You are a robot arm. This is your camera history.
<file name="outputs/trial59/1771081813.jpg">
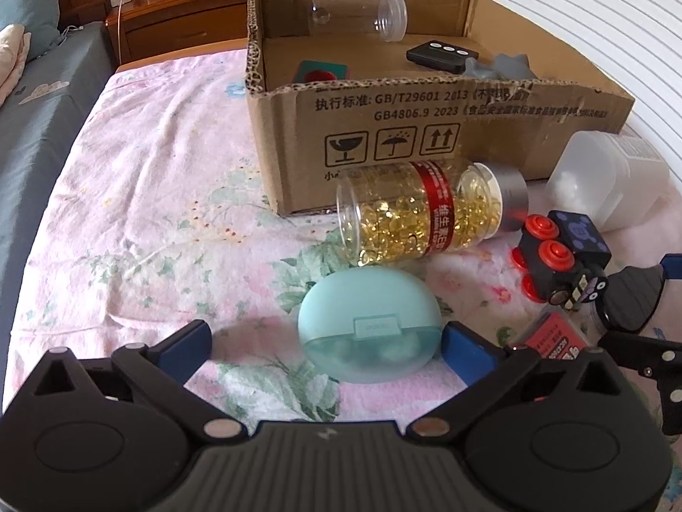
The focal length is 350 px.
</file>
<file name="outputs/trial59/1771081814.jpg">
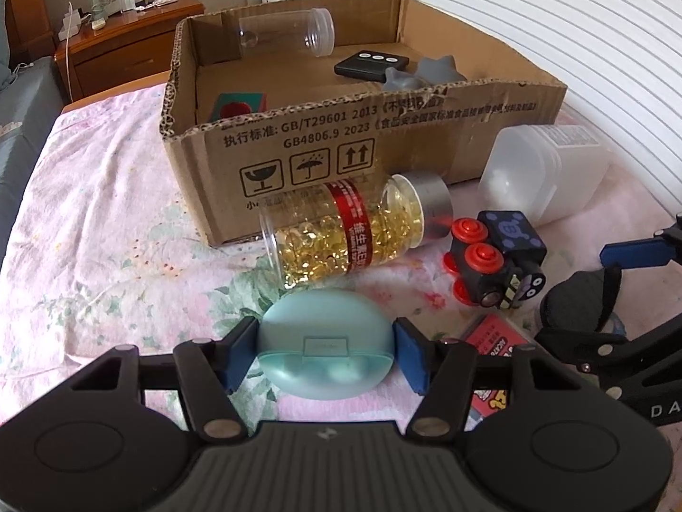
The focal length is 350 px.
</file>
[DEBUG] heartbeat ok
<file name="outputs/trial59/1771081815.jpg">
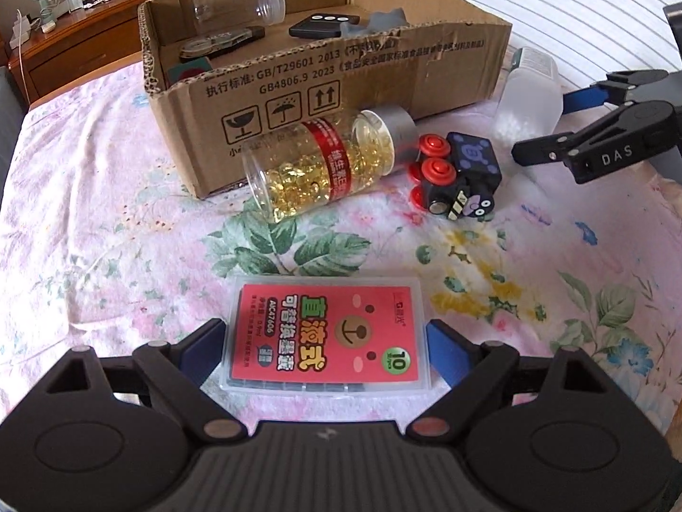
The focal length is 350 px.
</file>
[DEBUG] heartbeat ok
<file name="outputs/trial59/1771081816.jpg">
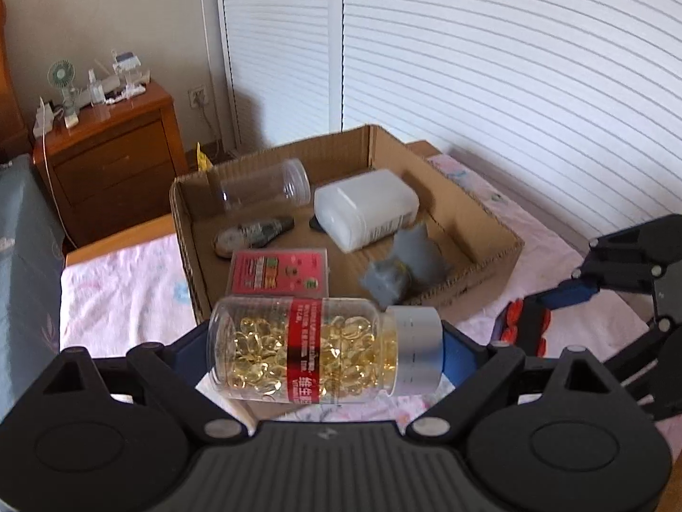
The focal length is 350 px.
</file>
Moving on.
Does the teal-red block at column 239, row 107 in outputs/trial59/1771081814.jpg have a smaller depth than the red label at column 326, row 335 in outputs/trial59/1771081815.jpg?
nope
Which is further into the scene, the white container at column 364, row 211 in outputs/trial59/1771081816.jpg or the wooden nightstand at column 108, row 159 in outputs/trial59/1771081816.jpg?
the wooden nightstand
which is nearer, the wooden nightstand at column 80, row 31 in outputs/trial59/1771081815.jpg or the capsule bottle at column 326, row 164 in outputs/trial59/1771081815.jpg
the capsule bottle
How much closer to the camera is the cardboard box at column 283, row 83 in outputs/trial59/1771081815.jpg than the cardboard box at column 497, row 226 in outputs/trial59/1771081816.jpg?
11.3 centimetres
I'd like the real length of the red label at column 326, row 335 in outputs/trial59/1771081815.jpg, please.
8.0 centimetres
